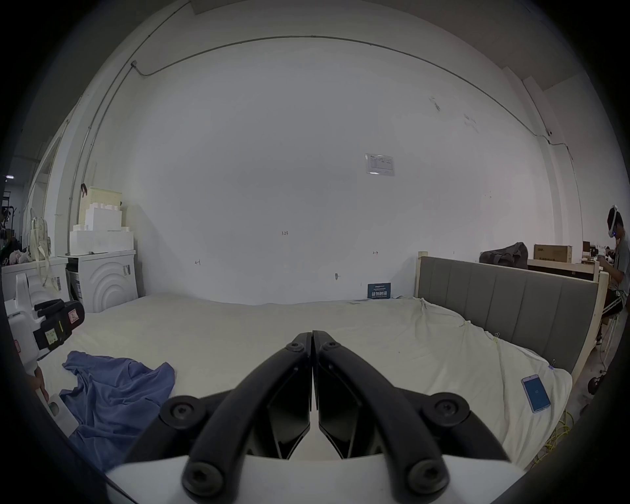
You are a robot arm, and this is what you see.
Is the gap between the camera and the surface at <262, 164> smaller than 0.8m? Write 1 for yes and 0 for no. 0
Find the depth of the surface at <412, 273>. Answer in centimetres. 126.9
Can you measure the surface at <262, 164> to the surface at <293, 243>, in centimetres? 59.5
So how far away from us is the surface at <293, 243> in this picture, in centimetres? 120.7
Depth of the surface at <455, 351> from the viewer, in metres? 0.490
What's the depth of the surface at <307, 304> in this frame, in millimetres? 1139
